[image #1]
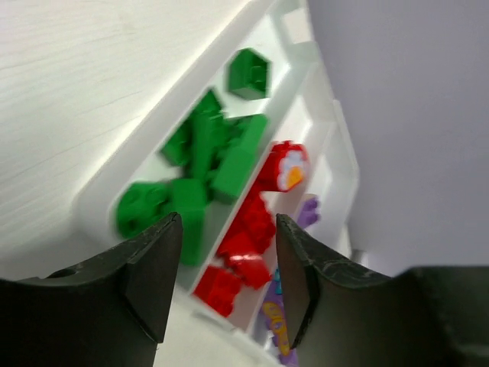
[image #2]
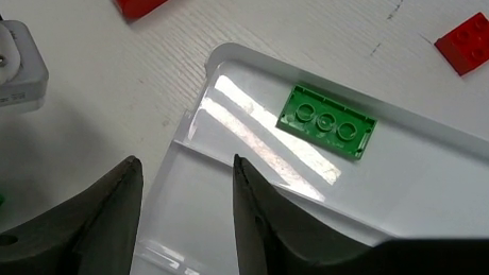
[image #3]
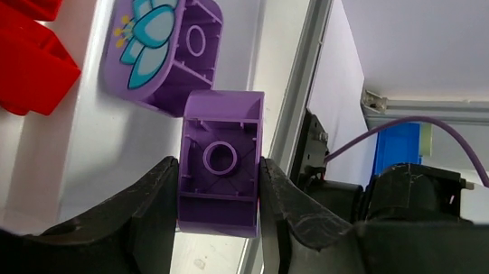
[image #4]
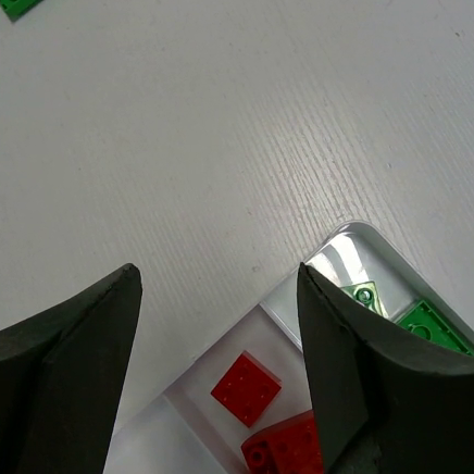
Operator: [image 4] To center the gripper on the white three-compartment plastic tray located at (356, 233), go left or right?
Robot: right
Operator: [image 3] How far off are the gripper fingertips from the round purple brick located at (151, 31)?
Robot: 6.2 cm
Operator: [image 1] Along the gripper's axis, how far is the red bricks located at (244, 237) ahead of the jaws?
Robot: 3.0 cm
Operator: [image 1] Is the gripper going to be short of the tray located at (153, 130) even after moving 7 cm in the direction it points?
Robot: no
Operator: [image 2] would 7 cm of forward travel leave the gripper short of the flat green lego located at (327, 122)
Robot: yes
